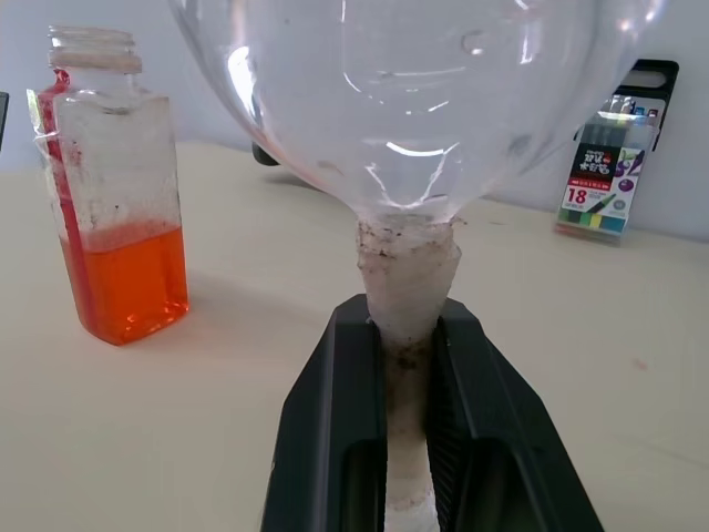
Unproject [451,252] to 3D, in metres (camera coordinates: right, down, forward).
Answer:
(0.016, -0.002, 0.071)

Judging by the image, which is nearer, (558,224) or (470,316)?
(470,316)

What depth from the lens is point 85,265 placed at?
23.6 centimetres

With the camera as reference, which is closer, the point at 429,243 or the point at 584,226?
the point at 429,243

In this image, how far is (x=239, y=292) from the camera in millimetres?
319

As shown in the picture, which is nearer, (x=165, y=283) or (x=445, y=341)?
(x=445, y=341)

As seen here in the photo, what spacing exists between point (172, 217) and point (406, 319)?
0.230 metres

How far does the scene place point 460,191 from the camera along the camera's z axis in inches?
2.76

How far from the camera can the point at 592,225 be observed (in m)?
0.464

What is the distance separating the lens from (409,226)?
6.7 centimetres

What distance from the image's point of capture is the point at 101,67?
21.5cm

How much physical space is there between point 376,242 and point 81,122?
0.202 meters

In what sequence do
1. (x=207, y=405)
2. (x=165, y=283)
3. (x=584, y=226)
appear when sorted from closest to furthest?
(x=207, y=405), (x=165, y=283), (x=584, y=226)

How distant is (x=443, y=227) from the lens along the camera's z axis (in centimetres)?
6.9

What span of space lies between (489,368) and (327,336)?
2.7cm

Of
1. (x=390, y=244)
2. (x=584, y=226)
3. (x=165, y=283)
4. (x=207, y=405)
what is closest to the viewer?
(x=390, y=244)

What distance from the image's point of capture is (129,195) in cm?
23.5

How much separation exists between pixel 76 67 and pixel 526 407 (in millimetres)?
250

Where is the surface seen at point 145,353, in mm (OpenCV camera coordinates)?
(-118, 50, 249)

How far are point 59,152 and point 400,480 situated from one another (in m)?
0.221

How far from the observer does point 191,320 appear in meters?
0.281

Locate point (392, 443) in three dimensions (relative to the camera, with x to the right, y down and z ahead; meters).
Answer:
(0.007, 0.032, 0.078)
